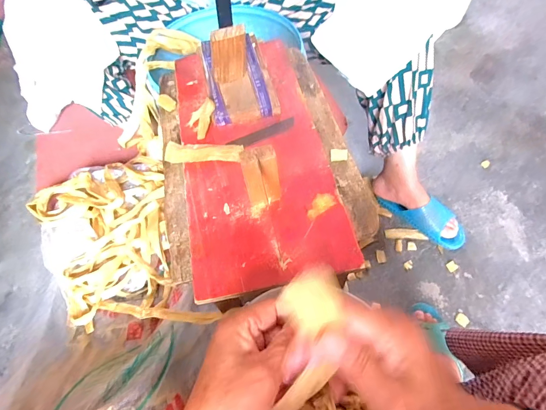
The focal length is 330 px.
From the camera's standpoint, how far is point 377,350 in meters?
0.196

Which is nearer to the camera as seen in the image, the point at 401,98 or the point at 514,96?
the point at 401,98

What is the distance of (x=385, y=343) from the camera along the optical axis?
0.638 ft

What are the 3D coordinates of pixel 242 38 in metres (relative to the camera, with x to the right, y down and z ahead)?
(-0.036, -0.197, 0.393)

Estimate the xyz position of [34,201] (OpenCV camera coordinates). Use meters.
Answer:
(-0.616, -0.009, 0.859)

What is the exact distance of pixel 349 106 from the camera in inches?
41.22

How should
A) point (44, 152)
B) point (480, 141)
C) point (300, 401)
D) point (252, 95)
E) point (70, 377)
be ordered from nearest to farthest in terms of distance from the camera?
1. point (300, 401)
2. point (252, 95)
3. point (70, 377)
4. point (480, 141)
5. point (44, 152)

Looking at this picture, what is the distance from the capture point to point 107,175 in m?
0.865

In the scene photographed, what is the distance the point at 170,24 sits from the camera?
765mm

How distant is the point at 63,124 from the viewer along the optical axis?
1.130 meters

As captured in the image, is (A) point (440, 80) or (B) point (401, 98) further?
(A) point (440, 80)

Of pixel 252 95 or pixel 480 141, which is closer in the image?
pixel 252 95

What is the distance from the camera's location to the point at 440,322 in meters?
0.698

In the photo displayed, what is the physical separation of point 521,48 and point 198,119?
1240 millimetres

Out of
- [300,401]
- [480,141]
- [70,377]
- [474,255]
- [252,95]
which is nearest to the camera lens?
[300,401]

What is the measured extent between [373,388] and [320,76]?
1137mm

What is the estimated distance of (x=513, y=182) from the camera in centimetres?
87.5

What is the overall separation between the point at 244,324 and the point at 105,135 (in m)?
1.077

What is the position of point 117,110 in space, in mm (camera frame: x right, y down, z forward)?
(-369, -225, 791)

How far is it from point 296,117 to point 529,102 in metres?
0.952

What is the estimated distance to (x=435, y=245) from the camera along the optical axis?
79.7 cm

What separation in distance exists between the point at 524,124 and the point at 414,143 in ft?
1.581

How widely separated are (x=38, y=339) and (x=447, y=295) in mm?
897
